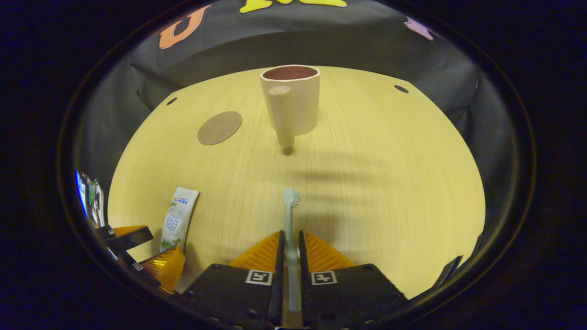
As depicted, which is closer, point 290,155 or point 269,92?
point 269,92

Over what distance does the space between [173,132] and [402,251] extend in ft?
1.59

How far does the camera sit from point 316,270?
7.3 cm

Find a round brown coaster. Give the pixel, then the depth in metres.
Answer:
[219,127], 0.232 metres

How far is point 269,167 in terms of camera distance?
18.5 centimetres

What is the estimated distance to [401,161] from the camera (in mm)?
179

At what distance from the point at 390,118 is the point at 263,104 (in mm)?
252

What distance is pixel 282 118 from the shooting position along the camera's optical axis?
0.14 metres

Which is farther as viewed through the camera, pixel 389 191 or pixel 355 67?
pixel 355 67

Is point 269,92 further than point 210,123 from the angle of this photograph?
No

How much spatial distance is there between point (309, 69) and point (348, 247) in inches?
10.19

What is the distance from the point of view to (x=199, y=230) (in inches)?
5.60

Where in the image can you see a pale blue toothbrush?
(290, 206)

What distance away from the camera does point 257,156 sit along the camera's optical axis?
196 millimetres

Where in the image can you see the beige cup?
[294,98]

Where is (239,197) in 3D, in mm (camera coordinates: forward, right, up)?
(166, -66, -39)

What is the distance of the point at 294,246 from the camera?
11.9cm

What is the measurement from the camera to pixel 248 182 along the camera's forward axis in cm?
17.6

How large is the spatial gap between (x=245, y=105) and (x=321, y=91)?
0.17 meters

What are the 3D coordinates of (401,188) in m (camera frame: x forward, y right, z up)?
(0.158, 0.142, -0.029)
